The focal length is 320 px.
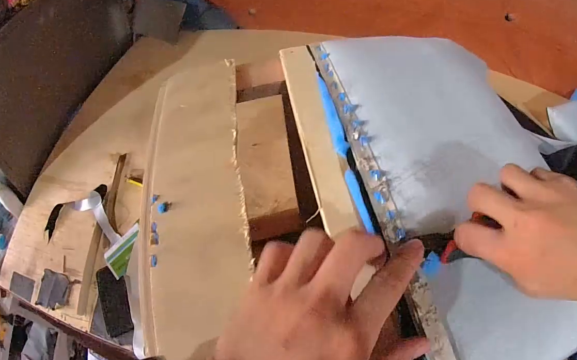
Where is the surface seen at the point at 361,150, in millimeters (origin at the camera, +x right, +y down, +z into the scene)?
(59, -25, 256)

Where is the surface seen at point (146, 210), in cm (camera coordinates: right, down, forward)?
(-12.4, 2.1, 25.5)

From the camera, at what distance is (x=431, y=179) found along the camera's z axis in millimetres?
224

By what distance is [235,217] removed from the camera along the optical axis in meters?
0.237

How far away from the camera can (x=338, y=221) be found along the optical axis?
8.89 inches

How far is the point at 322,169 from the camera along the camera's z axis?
0.842 ft

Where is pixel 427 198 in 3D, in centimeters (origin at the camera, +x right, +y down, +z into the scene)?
(10.2, 1.3, 21.7)

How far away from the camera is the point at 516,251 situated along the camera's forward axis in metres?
0.139

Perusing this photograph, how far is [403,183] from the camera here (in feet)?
0.753

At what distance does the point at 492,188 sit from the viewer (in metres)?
0.166

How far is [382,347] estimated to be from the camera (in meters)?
0.148

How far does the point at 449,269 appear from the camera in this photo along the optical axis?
18.0cm
